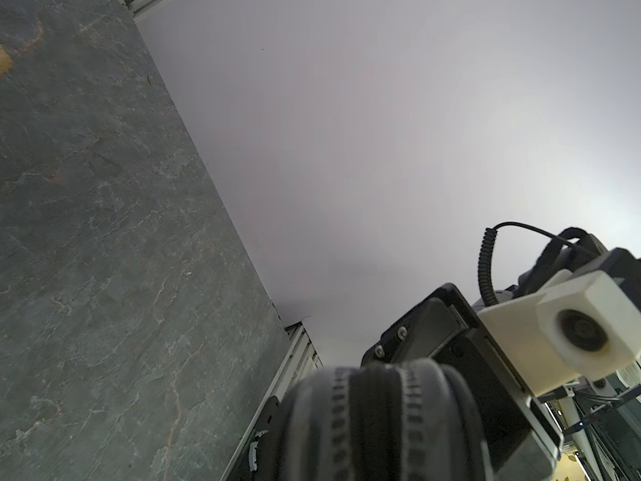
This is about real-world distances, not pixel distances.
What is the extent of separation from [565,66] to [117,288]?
81.8 cm

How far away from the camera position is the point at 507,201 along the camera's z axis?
680 millimetres

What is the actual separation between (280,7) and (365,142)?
29.3cm

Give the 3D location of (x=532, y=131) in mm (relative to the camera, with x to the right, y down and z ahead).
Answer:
(430, -207, 638)

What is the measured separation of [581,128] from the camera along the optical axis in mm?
620

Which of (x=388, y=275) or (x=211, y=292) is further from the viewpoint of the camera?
(x=388, y=275)

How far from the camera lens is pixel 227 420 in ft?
1.754

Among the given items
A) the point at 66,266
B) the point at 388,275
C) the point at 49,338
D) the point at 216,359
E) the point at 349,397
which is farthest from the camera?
the point at 388,275

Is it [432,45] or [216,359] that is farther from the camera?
[432,45]

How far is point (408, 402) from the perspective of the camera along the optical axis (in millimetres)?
70

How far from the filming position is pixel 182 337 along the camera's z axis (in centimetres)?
51.6

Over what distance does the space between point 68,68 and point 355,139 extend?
45.9cm

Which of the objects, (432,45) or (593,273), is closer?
(593,273)

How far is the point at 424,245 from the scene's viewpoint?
73.2 centimetres

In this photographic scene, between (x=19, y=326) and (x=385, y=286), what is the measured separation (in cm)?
59.0

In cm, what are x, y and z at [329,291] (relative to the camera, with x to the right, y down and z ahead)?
(2.7, 10.5, 79.2)

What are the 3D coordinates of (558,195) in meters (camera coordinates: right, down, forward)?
(0.498, -0.087, 0.659)

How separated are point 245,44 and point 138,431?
0.625 meters

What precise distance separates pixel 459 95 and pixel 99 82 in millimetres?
612

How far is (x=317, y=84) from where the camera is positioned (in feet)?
2.258

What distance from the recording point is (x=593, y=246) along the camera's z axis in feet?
0.618

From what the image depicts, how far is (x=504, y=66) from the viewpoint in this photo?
619 mm

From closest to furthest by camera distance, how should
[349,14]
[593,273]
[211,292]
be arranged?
[593,273] → [211,292] → [349,14]
